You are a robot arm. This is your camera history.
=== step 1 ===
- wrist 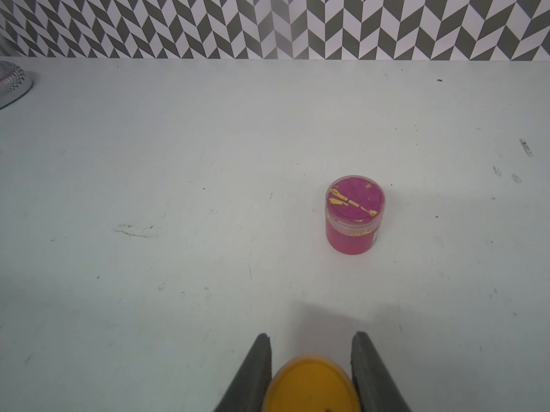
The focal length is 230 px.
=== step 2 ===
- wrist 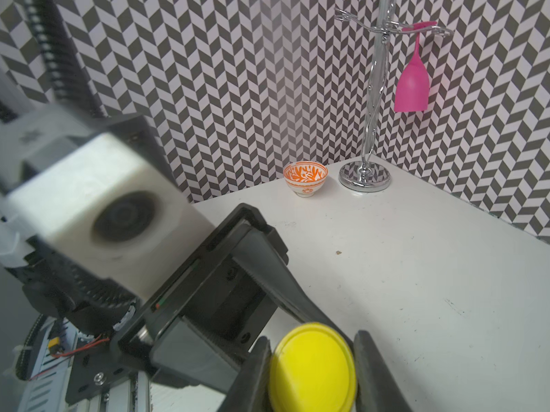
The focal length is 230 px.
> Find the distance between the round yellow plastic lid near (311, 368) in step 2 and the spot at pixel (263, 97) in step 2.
Approximately 24.5 inches
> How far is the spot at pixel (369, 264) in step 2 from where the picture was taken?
Approximately 16.2 inches
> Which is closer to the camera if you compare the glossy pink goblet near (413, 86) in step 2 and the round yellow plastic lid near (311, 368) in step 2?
The round yellow plastic lid
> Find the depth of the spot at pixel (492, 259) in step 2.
Approximately 15.9 inches
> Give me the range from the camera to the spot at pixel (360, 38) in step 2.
Approximately 25.5 inches
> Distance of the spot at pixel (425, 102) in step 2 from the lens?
Approximately 22.0 inches
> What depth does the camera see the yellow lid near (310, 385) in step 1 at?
Approximately 3.1 inches
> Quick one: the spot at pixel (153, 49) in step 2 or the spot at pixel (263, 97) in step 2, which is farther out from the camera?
The spot at pixel (263, 97) in step 2
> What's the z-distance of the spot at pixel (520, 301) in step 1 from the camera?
Approximately 4.4 inches
